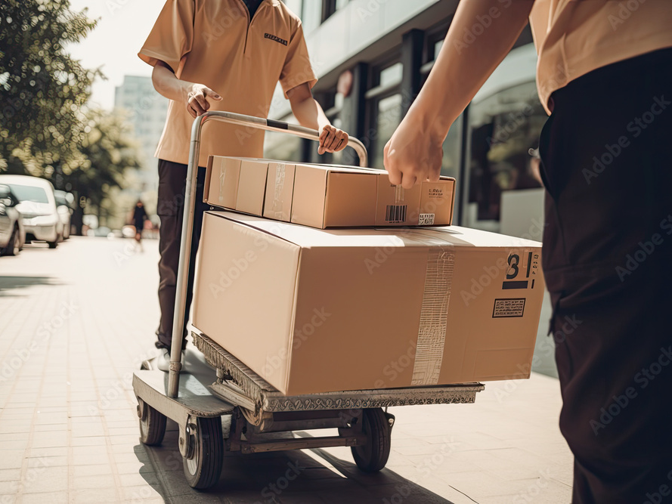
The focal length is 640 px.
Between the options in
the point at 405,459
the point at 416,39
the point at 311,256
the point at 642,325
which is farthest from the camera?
the point at 416,39

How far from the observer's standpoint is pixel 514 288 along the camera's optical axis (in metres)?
2.07

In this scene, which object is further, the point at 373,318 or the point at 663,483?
the point at 373,318

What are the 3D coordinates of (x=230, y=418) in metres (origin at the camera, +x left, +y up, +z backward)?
(0.45, -0.71, -2.73)

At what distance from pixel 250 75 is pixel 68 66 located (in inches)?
323

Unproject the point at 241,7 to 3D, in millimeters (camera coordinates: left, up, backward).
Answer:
(454, 1173, -3069)

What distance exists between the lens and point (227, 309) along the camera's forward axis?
2285mm

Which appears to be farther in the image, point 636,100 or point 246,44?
point 246,44

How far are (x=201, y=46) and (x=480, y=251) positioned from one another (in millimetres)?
1813

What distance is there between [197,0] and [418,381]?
208 centimetres

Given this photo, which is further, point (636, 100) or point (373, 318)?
point (373, 318)

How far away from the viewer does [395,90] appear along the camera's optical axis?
1127cm

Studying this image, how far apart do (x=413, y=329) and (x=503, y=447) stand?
182 cm

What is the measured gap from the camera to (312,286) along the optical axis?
174 centimetres

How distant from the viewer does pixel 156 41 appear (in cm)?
291

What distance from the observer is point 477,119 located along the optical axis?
9.10 meters

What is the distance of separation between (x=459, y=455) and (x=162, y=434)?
1.46 meters

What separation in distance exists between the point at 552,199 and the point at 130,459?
238cm

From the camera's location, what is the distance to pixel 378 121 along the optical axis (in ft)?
40.2

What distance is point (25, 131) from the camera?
954 centimetres

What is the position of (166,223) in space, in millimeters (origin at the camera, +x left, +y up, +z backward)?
(825, 140, -3103)

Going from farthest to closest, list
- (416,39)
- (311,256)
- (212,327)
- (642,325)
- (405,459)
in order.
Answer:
(416,39) → (405,459) → (212,327) → (311,256) → (642,325)

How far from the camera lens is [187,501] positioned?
2385 mm
